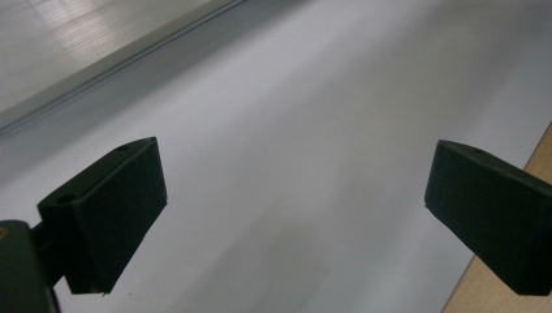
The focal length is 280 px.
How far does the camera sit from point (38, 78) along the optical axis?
190mm

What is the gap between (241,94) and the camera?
19.7 centimetres

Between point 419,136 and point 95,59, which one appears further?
point 95,59

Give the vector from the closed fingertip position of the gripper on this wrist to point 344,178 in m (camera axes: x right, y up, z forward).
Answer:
(0.028, -0.010, 0.046)

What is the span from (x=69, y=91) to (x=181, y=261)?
148mm

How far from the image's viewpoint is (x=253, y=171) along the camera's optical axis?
0.162 m

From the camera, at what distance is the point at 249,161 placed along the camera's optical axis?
16.6 cm

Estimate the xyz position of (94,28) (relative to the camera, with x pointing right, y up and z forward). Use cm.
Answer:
(-14.4, 10.1, 22.1)

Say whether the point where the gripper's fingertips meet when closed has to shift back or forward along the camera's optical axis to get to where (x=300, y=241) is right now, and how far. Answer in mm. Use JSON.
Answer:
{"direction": "forward", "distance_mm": 27}

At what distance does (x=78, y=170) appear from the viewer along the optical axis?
0.546 ft

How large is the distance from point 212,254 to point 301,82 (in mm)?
129

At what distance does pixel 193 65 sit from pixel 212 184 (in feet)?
0.347

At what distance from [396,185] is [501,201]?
0.090 m

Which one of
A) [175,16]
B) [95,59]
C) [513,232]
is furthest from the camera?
[175,16]

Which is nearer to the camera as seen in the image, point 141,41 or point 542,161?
point 542,161

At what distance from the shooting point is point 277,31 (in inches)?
9.24

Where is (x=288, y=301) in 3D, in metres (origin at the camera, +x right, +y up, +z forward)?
(0.005, -0.064, 0.124)

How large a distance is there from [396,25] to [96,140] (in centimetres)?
24.2

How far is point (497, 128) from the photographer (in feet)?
0.569

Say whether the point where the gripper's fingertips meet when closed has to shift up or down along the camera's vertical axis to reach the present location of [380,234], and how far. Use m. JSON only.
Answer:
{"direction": "down", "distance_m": 0.036}

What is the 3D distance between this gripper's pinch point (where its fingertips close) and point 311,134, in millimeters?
67

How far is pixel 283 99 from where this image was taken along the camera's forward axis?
7.59 inches

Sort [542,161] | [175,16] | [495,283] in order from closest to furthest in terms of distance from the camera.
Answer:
1. [495,283]
2. [542,161]
3. [175,16]

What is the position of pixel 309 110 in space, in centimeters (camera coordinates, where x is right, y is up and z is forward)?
(2.2, 3.1, 18.7)

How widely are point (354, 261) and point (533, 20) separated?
257 mm

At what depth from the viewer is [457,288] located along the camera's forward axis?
4.88 inches
